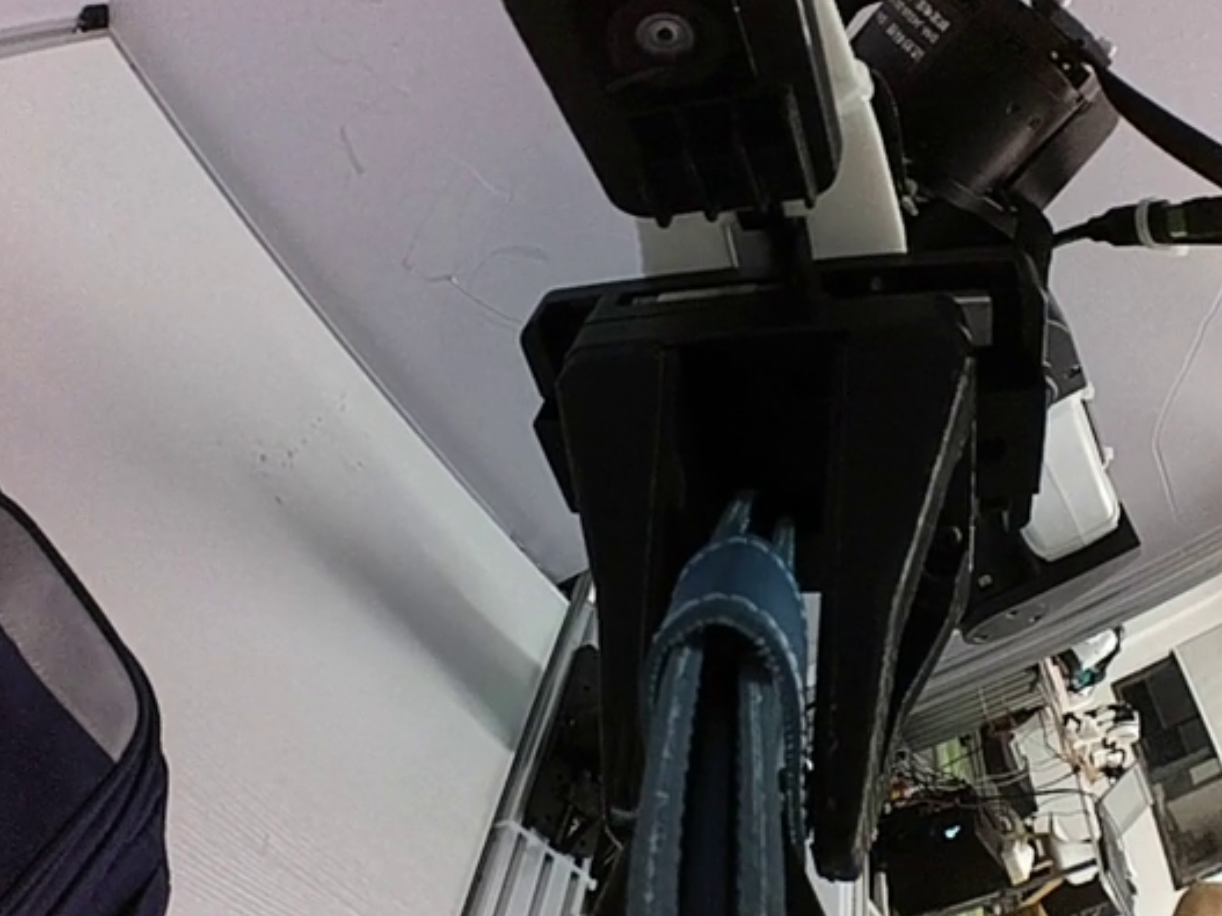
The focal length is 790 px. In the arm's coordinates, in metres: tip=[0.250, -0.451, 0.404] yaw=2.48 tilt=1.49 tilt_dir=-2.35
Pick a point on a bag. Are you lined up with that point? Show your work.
Bag: pixel (77, 759)
Where the gripper would land if lowered straight down: (717, 856)
Gap right in the image: about -0.047 m
Gap up in the image: about 0.059 m
Image right, in the arm's axes = (cos(yaw), sin(yaw)) = (cos(2.48), sin(2.48)) = (-0.789, 0.614)
Image up, in the arm's axes = (-sin(yaw), cos(yaw)) = (-0.614, -0.789)
Move = gap right * image right + gap up * image up = -0.047 * (-0.789, 0.614) + 0.059 * (-0.614, -0.789) = (0.001, -0.075) m
New position = tip + move = (0.250, -0.451) + (0.001, -0.075) = (0.251, -0.526) m
Distance to move = sqrt(0.001^2 + (-0.075)^2) = 0.075 m
Lined up (within 0.02 m)? 0.075 >= 0.02, so no
